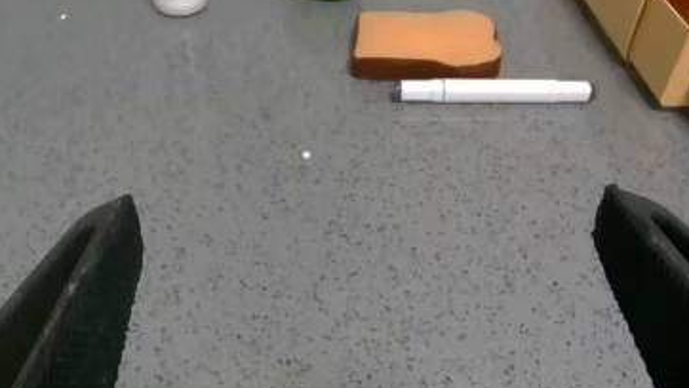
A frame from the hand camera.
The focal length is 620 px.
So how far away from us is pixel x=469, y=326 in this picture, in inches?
12.5 in
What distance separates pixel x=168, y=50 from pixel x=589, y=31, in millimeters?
368 mm
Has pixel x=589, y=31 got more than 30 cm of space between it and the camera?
Yes
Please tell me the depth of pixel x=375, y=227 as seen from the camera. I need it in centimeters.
37.0 cm
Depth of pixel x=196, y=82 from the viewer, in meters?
0.486 m
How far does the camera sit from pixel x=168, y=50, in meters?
0.522 m
